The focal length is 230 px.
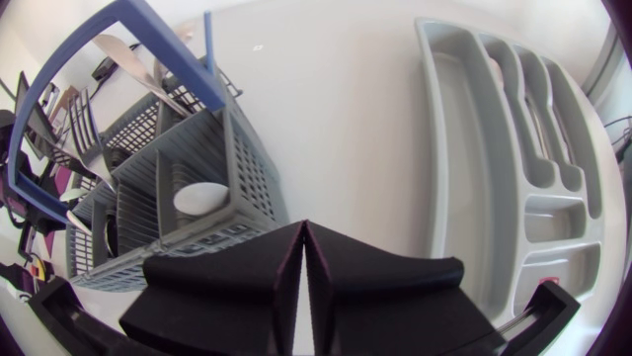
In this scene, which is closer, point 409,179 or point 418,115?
point 409,179

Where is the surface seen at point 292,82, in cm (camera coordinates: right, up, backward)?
(-1.9, 11.5, -29.3)

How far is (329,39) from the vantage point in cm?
32.7

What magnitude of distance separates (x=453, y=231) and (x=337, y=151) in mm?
142

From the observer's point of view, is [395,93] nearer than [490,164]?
No

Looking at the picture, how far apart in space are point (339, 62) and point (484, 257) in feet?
0.98

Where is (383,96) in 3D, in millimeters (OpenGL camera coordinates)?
(92, 85, -251)

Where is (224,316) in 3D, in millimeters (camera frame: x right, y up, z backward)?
(-18, -33, -38)

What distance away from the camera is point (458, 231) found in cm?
16.5

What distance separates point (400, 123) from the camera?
23.0 centimetres

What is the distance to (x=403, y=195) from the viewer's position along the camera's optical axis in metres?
0.20

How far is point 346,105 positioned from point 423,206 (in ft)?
0.47

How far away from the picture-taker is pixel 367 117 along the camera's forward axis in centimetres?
24.1

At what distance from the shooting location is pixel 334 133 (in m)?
0.24

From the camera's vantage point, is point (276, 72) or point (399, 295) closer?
point (399, 295)

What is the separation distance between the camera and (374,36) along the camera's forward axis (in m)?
0.31

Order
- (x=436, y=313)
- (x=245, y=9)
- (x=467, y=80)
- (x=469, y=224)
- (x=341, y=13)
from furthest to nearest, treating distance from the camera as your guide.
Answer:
(x=245, y=9)
(x=341, y=13)
(x=467, y=80)
(x=469, y=224)
(x=436, y=313)

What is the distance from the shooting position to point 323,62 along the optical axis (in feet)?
0.99

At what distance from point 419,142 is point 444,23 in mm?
182

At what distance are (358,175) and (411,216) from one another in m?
0.06

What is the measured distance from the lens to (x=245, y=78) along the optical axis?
32.2 cm

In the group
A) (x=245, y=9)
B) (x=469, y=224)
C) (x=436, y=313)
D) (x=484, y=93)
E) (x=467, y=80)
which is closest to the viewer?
(x=436, y=313)
